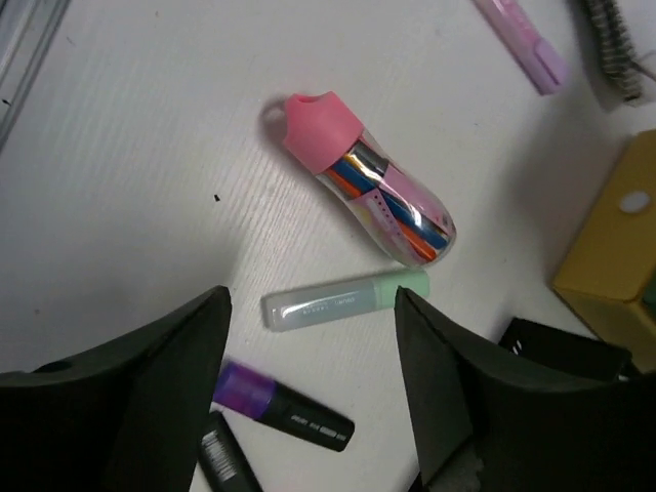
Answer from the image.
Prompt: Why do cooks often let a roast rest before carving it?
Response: Resting helps the meat hold on to its juices when it is cut.

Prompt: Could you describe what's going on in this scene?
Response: Two dark gripper fingers reach over a pale surface scattered with pens and markers, including a mint-green one lying between them. A clear bottle-shaped container with a pink top and colourful contents lies just beyond. A yellow object with a round white spot sits at the right edge, near some other dark items.

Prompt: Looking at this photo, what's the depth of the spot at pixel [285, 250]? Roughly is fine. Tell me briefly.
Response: About 0.26 metres from the camera.

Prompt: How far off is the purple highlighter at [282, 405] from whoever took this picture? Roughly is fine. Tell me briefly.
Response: 0.25 metres from the camera.

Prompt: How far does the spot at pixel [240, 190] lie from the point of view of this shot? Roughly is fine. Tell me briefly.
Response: 0.24 metres or so.

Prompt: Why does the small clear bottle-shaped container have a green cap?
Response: Its cap is pink, not green.

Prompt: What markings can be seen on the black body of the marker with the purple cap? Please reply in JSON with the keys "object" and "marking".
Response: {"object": "black marker with purple cap", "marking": "pale lettering along the body"}

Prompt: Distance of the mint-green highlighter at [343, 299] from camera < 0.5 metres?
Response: yes

